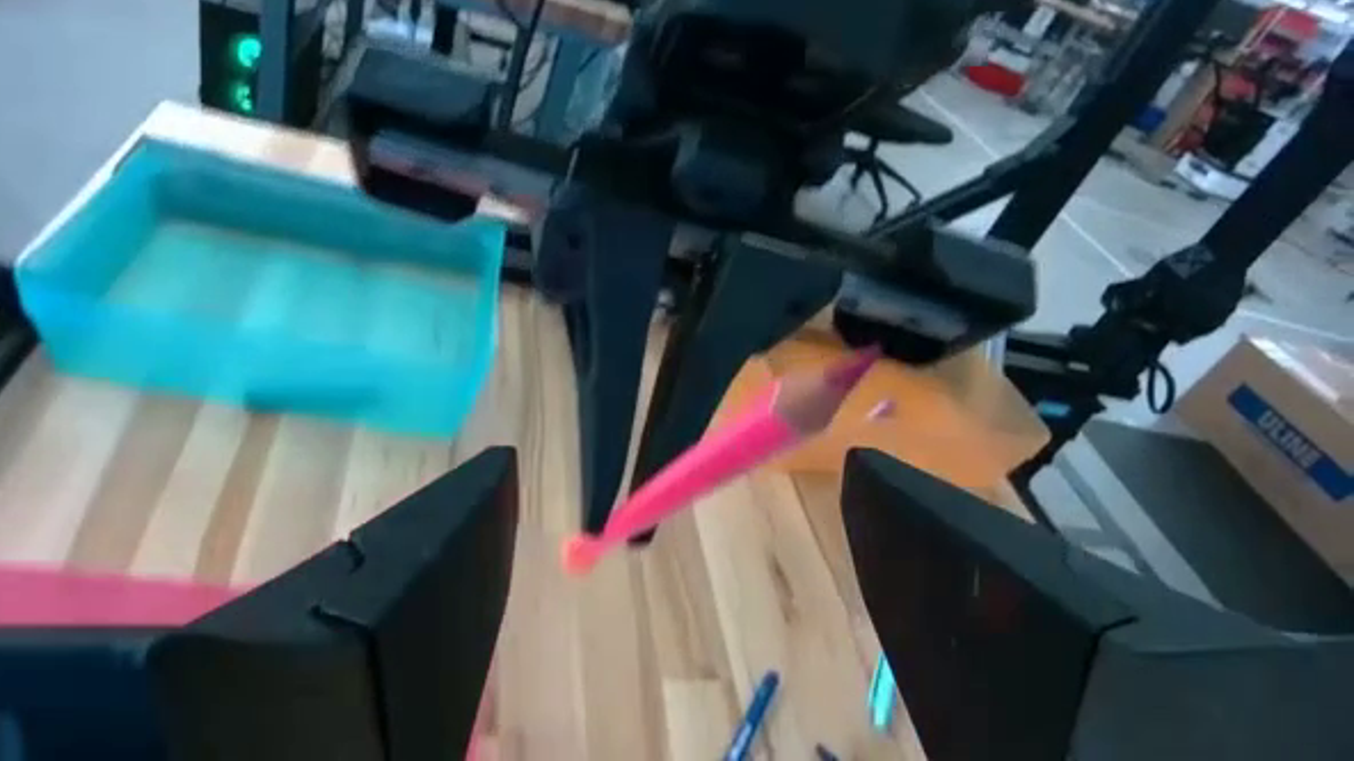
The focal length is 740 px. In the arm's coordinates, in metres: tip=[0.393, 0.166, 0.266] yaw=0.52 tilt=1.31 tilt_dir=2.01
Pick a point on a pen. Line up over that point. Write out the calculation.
Pen: pixel (767, 689)
Going straight down, the gripper lands: below the picture
Offset right in the picture ≈ 0.151 m
Offset up in the picture ≈ 0.145 m
Picture right, in the arm's axes = (cos(yaw), sin(yaw)) = (cos(0.52), sin(0.52)) = (0.868, 0.497)
Picture up, in the arm's axes = (-sin(yaw), cos(yaw)) = (-0.497, 0.868)
Move = offset right × picture right + offset up × picture up = 0.151 × (0.868, 0.497) + 0.145 × (-0.497, 0.868) = (0.059, 0.201) m
Target = tip + move = (0.393, 0.166) + (0.059, 0.201) = (0.452, 0.367) m
Distance to move = √(0.059² + 0.201²) = 0.209 m
Already lined up (within 0.02 m)? 0.209 ≥ 0.02, so no
